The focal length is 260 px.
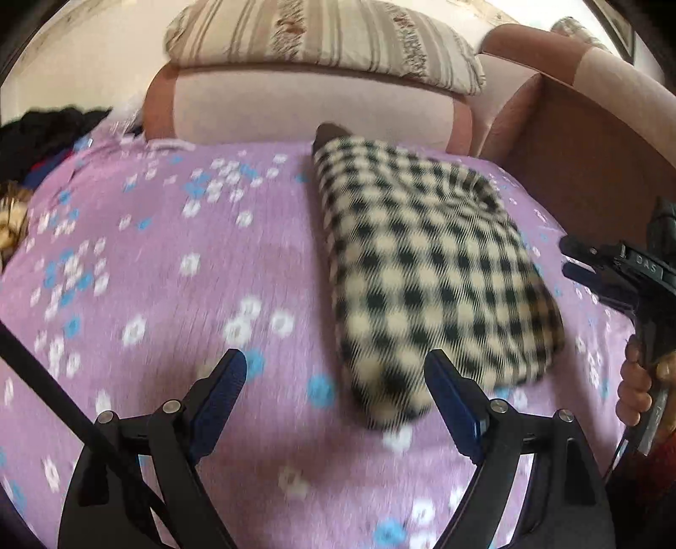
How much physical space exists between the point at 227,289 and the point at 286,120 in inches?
15.97

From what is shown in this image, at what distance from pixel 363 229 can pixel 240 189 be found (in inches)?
7.90

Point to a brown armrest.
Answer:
(592, 160)

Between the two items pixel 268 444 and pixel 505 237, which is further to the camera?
pixel 505 237

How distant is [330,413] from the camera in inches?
6.12

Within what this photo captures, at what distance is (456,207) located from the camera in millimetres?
233

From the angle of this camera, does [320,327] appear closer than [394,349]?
No

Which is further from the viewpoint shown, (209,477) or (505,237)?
(505,237)

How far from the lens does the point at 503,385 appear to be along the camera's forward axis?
16.0 cm

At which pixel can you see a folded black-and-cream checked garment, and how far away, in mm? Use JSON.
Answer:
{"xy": [422, 275], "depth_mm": 180}

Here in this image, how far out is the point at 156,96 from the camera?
340 mm

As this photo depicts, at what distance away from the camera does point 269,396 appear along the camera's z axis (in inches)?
6.15

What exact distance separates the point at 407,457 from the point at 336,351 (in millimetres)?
93

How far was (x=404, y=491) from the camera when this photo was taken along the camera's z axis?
12.2 centimetres

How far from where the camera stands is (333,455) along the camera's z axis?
0.137 m

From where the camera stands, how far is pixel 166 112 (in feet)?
1.192

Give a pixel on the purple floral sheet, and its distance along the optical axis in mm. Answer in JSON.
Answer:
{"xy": [148, 275], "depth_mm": 200}

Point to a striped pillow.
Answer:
(320, 38)

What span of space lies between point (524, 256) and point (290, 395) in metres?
0.236

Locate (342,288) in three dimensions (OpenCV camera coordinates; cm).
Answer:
(0.4, 0.6, 18.7)

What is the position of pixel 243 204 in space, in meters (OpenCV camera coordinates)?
(-0.110, -0.091, 0.288)
